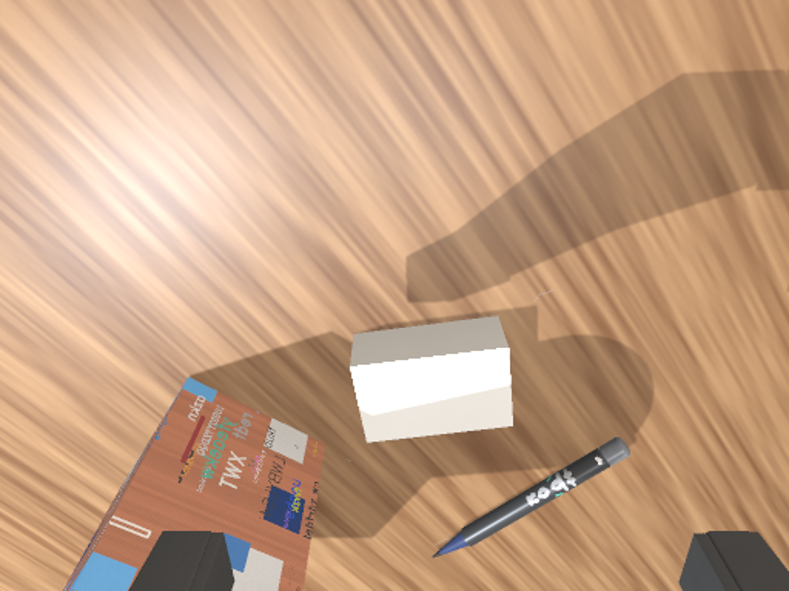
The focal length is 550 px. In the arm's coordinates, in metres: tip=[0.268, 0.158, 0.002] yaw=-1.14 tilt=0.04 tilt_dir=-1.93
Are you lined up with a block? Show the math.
Block: pixel (432, 379)
Where the gripper would land: (432, 359)
Offset right in the image ≈ 0.000 m
Offset up in the image ≈ -0.007 m
Image right, in the arm's axes = (cos(yaw), sin(yaw)) = (cos(-1.14), sin(-1.14)) = (0.418, -0.909)
Image up, in the arm's axes = (-sin(yaw), cos(yaw)) = (0.909, 0.418)
Move = offset right · image right + offset up · image up = 0.000 · (0.418, -0.909) + (-0.007) · (0.909, 0.418) = (-0.006, -0.003) m
New position = tip + move = (0.268, 0.158) + (-0.006, -0.003) = (0.262, 0.155) m
Length of the move = √((-0.006)² + (-0.003)²) = 0.007 m
Lined up (within 0.02 m)? 0.007 < 0.02, so yes
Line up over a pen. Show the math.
Pen: pixel (538, 494)
Where the gripper would land: (432, 359)
Offset right in the image ≈ 0.042 m
Offset up in the image ≈ -0.071 m
Image right, in the arm's axes = (cos(yaw), sin(yaw)) = (cos(-1.14), sin(-1.14)) = (0.418, -0.909)
Image up, in the arm's axes = (-sin(yaw), cos(yaw)) = (0.909, 0.418)
Move = offset right · image right + offset up · image up = 0.042 · (0.418, -0.909) + (-0.071) · (0.909, 0.418) = (-0.047, -0.068) m
New position = tip + move = (0.268, 0.158) + (-0.047, -0.068) = (0.221, 0.090) m
Length of the move = √((-0.047)² + (-0.068)²) = 0.083 m
Already lined up (within 0.02 m)? 0.083 ≥ 0.02, so no
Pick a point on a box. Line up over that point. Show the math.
Box: pixel (214, 490)
Where the gripper would land: (432, 359)
Offset right in the image ≈ -0.064 m
Offset up in the image ≈ -0.030 m
Image right, in the arm's axes = (cos(yaw), sin(yaw)) = (cos(-1.14), sin(-1.14)) = (0.418, -0.909)
Image up, in the arm's axes = (-sin(yaw), cos(yaw)) = (0.909, 0.418)
Move = offset right · image right + offset up · image up = -0.064 · (0.418, -0.909) + (-0.030) · (0.909, 0.418) = (-0.054, 0.046) m
New position = tip + move = (0.268, 0.158) + (-0.054, 0.046) = (0.214, 0.204) m
Length of the move = √((-0.054)² + 0.046²) = 0.071 m
Already lined up (within 0.02 m)? 0.071 ≥ 0.02, so no
